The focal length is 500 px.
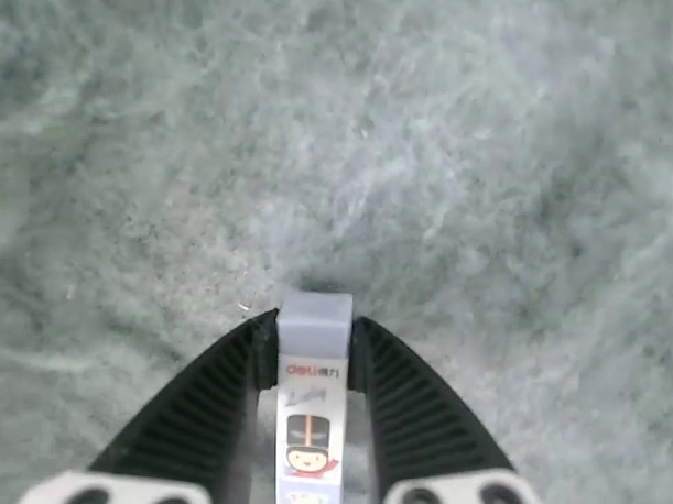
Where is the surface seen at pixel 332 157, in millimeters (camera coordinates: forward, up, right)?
(122, 23, -1)

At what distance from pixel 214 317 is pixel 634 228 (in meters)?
0.114

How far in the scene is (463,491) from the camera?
0.250ft

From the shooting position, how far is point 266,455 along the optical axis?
0.511 feet

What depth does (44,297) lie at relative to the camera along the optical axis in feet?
0.450

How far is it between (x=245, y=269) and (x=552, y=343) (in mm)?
88

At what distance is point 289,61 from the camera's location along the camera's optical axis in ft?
0.375

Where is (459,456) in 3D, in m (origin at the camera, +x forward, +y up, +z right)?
(0.085, -0.035, 0.021)

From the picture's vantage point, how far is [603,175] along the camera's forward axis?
4.82 inches

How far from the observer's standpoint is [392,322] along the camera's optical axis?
138mm

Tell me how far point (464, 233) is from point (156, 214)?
0.079 meters

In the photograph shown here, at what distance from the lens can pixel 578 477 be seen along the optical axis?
0.155 m

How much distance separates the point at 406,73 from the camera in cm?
11.5

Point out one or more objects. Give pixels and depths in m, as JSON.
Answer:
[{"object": "small eraser", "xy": [310, 409], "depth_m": 0.125}]

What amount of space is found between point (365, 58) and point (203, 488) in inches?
3.66

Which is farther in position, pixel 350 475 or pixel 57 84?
pixel 350 475
